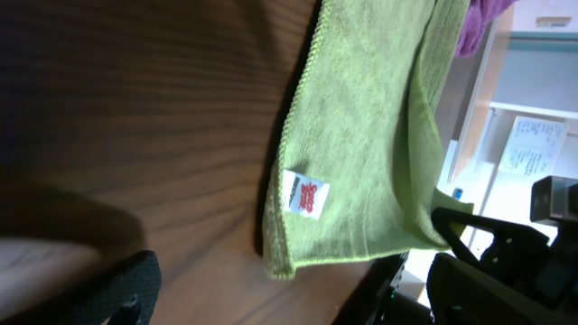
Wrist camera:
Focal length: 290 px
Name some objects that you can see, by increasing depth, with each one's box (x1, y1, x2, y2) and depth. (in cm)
- green cloth: [263, 0, 472, 279]; 22.9 cm
- white paper sheet: [499, 116, 567, 176]; 256.3 cm

